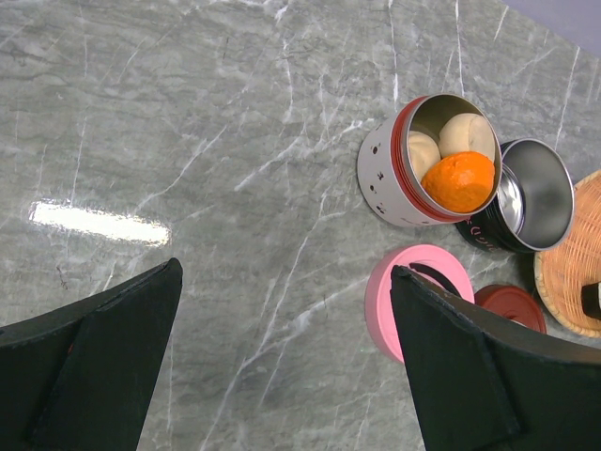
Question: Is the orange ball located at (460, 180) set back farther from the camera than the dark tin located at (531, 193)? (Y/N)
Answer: N

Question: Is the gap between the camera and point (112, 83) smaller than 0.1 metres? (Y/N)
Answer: N

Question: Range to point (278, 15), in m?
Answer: 0.356 metres

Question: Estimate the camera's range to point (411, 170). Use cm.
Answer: 29.7 centimetres

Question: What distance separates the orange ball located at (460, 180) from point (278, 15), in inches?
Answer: 9.2 inches

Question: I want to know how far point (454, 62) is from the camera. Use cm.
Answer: 44.1 centimetres

